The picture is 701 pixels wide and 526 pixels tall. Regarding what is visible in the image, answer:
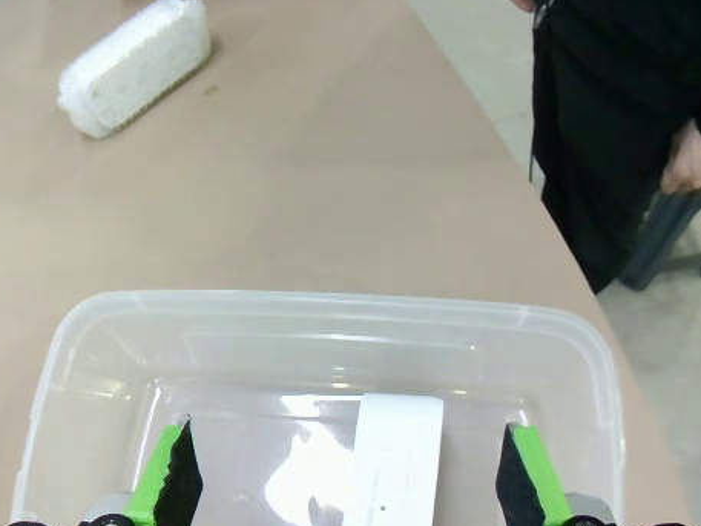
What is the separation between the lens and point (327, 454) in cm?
36.4

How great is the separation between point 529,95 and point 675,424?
3.594 ft

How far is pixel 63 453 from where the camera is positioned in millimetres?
303

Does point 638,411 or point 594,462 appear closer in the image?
point 594,462

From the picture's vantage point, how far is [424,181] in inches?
18.34

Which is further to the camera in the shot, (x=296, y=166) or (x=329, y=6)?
(x=329, y=6)

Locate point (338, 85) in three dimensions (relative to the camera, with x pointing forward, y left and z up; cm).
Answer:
(53.4, 1.1, 17.6)

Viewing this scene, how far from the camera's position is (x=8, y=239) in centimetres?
48.2

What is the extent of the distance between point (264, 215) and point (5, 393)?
27.4cm

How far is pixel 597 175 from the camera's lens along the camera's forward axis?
2.309 ft

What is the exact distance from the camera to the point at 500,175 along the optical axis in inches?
18.22

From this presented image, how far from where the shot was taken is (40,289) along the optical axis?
1.475ft

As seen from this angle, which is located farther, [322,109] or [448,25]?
[448,25]

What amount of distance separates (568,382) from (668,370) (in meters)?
1.148

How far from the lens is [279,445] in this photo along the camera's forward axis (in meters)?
0.370

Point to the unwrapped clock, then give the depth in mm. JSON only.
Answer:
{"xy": [388, 519], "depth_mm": 271}

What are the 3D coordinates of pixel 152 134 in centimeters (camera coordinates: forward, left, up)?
(52.7, 19.8, 13.1)

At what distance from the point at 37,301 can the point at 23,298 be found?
0.058 ft
